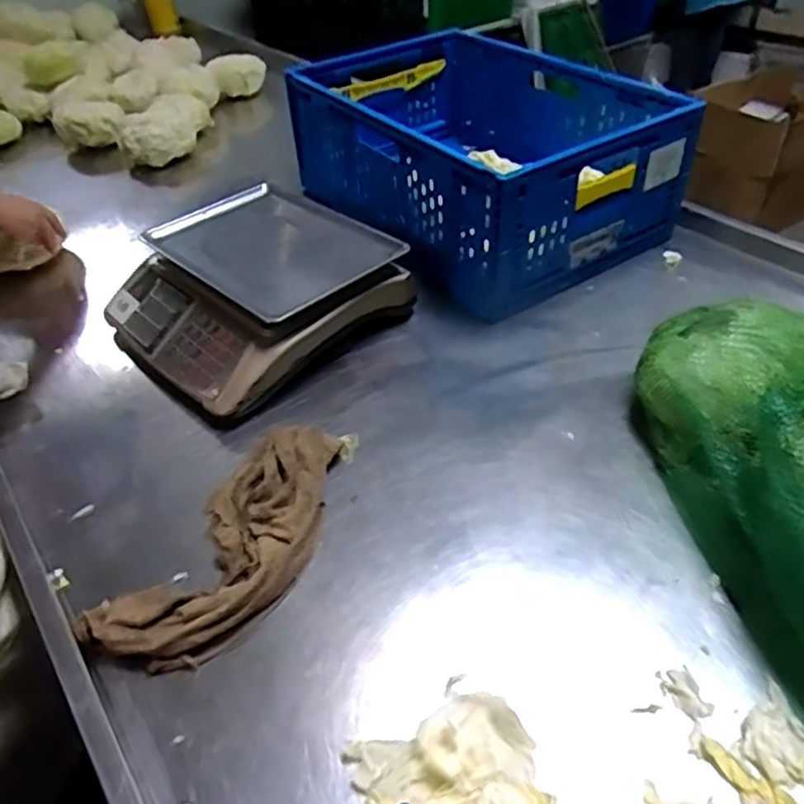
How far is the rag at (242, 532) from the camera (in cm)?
67.4
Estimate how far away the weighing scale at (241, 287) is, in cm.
94.7
